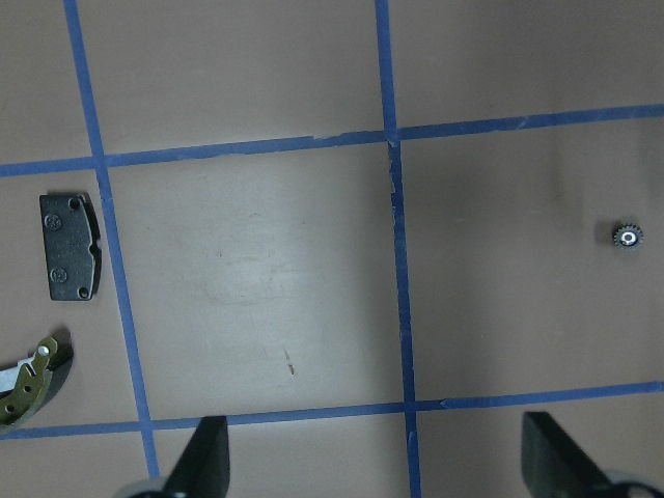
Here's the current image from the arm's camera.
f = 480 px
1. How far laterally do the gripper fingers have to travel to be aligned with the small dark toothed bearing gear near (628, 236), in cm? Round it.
right 23 cm
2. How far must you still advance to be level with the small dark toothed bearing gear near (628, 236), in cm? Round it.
24 cm
